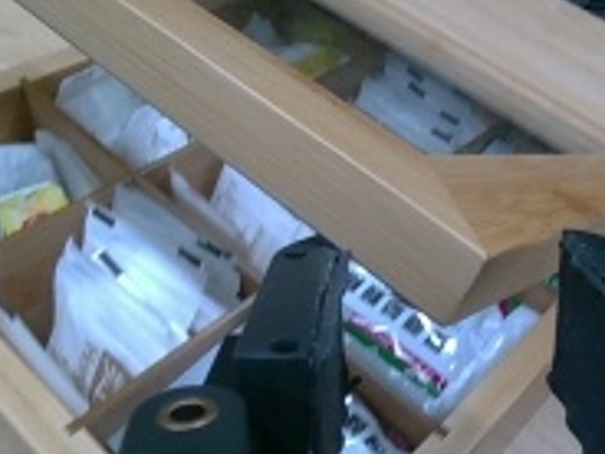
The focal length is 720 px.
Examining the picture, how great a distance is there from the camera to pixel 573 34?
50.2 cm

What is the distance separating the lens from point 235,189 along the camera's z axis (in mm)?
276

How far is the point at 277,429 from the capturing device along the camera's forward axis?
0.237 ft

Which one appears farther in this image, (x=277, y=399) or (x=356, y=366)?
(x=356, y=366)

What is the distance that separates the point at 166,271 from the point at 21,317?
0.049 m

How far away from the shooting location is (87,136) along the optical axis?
27.3 cm

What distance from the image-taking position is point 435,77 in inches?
12.67

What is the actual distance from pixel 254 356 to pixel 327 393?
0.010 metres

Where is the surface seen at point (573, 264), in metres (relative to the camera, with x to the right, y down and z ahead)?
(0.034, 0.005, 0.087)

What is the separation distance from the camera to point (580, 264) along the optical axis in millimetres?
85

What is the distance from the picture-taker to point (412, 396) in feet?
0.711

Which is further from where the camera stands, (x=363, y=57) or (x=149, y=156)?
(x=363, y=57)

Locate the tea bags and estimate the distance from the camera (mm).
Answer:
[110,287], 231 mm

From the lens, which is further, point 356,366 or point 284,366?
point 356,366

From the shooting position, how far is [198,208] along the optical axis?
0.257 meters

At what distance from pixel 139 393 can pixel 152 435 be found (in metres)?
0.144

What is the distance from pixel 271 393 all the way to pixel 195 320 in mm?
158

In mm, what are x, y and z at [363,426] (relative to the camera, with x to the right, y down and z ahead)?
(18, 58, 206)

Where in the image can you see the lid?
(192, 54)
